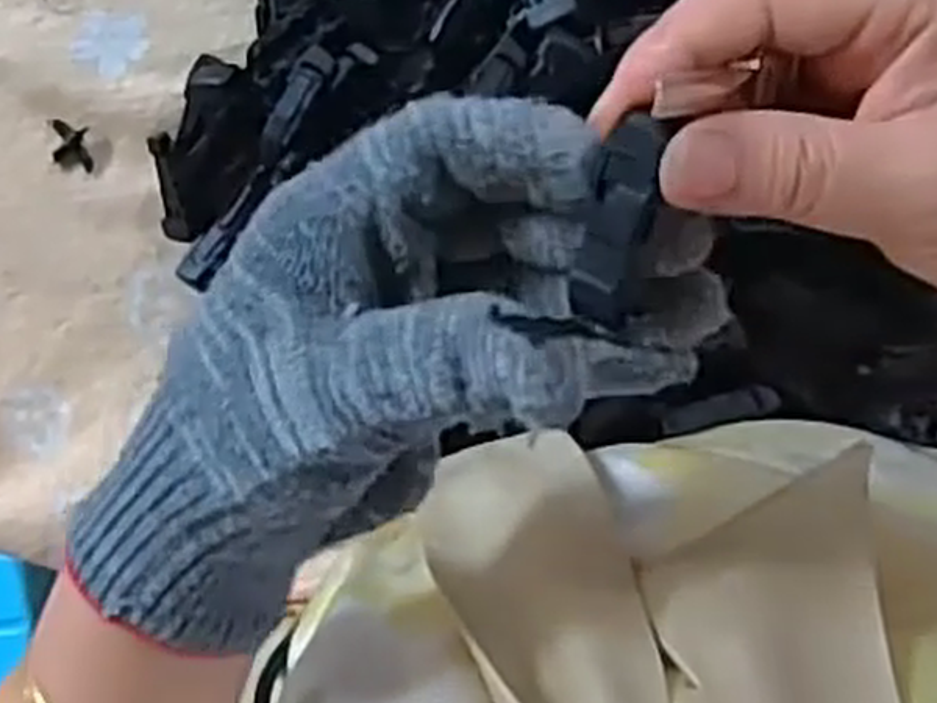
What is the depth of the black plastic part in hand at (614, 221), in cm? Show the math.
Edge pixels: (645, 112), (596, 328)
Actual size ≈ 4.4 cm
Size in the image = sqrt((645 - 596)^2 + (328 - 112)^2) = 221 px
Focal length ≈ 1250 px
Depth = focal length * actual size / size in the image = 1250 * 4.4 / 221 = 24.9 cm
